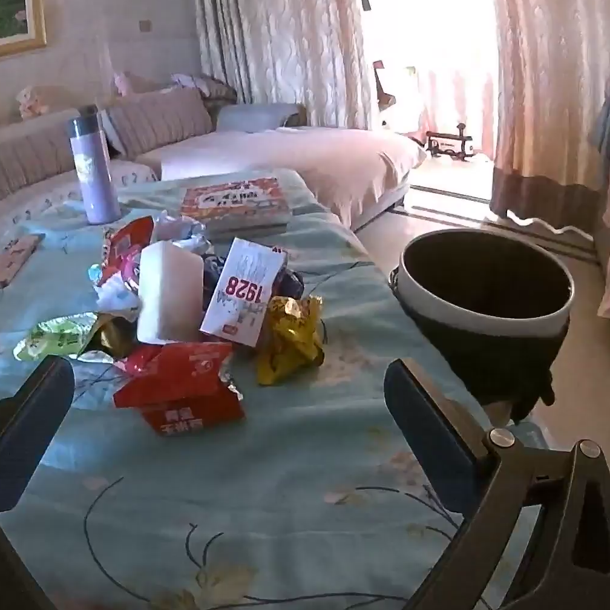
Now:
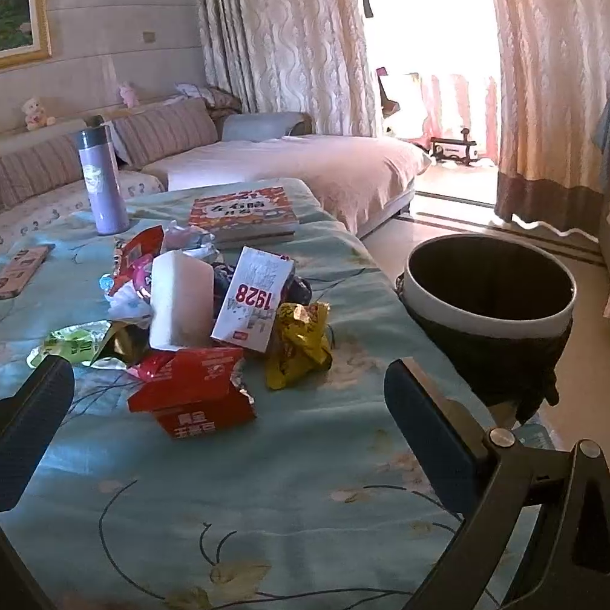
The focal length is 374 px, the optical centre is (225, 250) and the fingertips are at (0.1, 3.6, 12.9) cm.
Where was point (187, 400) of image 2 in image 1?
[174, 396]
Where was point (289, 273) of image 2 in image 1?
[281, 265]
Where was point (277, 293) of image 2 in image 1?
[268, 286]
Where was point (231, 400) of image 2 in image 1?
[219, 397]
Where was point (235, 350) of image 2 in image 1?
[224, 344]
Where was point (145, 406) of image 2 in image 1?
[131, 402]
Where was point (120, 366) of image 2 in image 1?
[107, 359]
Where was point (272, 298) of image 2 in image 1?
[263, 291]
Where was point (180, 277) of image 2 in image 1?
[168, 268]
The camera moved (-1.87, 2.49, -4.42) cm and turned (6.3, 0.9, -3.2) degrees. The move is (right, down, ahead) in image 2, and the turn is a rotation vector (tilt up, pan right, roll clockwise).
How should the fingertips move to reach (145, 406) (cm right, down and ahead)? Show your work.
Match in image 1: (131, 402)
Lens distortion: too large to triangulate
Depth ≈ 22.2 cm
Right of the camera ≈ -5.2 cm
Down from the camera ≈ 10.1 cm
Offset = (right, down, depth) - fingertips = (-5.2, 10.1, 22.2) - (0.1, 3.6, 12.9) = (-5.3, 6.5, 9.3) cm
Is that point where the fingertips would close? no
